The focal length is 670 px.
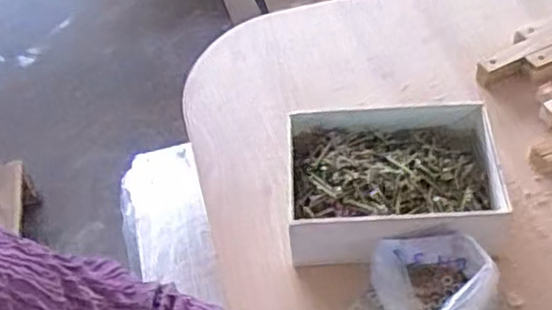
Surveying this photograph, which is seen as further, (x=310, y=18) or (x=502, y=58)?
(x=310, y=18)

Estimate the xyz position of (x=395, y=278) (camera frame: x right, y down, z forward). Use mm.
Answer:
(106, 109, 589)

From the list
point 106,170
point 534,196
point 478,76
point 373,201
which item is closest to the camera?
point 373,201

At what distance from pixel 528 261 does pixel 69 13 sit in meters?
1.824

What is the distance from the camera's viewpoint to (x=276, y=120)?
2.385ft

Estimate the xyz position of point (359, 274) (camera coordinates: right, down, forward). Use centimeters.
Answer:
(7.5, 10.7, 59.3)

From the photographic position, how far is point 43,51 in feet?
6.531

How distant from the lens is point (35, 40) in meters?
2.005

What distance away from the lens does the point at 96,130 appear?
194.2 centimetres

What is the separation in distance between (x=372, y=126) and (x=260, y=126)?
0.433ft

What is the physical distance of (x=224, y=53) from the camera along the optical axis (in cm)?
80.3

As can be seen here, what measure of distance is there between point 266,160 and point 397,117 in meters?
0.142

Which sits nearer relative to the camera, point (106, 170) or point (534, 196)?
point (534, 196)

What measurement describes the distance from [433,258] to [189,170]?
1.107ft

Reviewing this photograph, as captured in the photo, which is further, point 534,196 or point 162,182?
point 162,182

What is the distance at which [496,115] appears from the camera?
0.737m

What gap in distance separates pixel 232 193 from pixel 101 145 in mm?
1326

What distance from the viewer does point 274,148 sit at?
70.5 centimetres

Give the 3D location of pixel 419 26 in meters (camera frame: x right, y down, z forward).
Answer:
(0.174, -0.156, 0.814)

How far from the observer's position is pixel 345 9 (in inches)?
32.87

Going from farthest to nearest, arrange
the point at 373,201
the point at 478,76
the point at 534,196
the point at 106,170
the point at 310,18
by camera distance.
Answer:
the point at 106,170 → the point at 310,18 → the point at 478,76 → the point at 534,196 → the point at 373,201

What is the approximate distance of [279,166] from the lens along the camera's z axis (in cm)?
68.8

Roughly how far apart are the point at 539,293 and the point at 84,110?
1.625 metres
